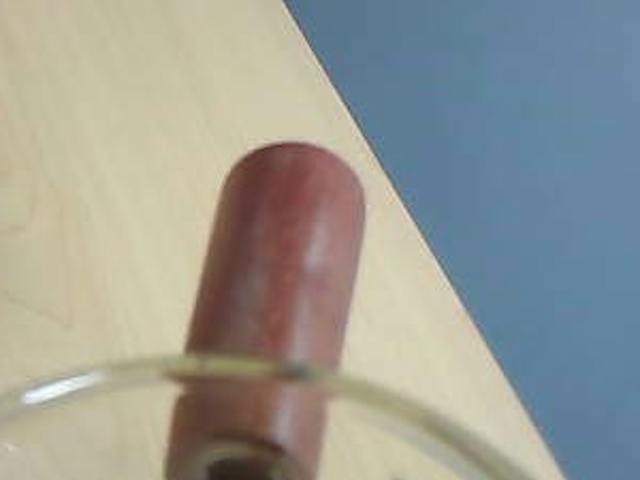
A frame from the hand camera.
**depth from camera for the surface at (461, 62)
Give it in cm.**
204.8 centimetres.

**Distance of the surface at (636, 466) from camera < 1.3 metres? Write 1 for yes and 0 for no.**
0

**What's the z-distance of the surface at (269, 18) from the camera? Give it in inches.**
34.2 inches.

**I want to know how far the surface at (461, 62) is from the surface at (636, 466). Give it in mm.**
887 millimetres.

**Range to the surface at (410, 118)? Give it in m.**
2.144 metres.

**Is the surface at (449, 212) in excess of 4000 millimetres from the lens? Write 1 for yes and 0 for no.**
0

